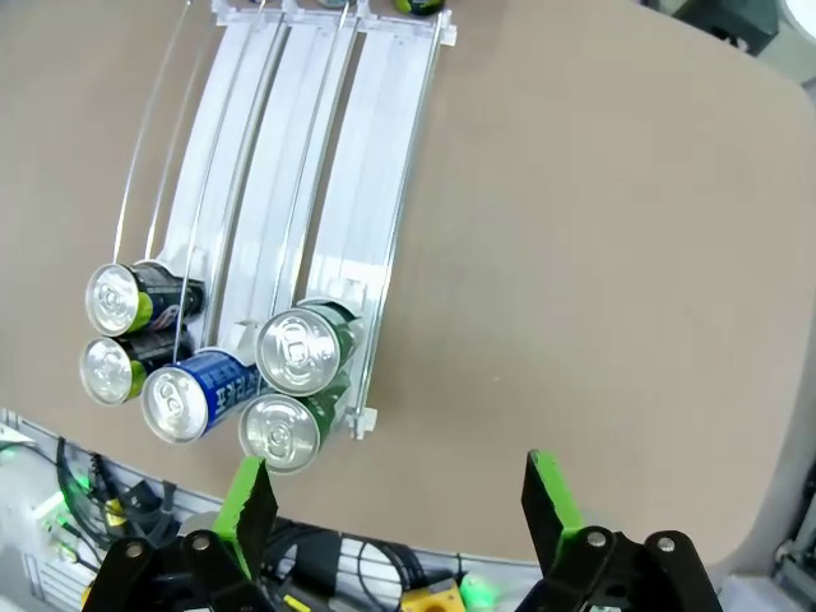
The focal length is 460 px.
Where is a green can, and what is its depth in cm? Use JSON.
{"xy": [307, 343], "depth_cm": 26.5}
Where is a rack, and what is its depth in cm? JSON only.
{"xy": [250, 172], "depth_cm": 39.1}
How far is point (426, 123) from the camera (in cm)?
38.9
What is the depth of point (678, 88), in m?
0.378
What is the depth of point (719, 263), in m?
0.391
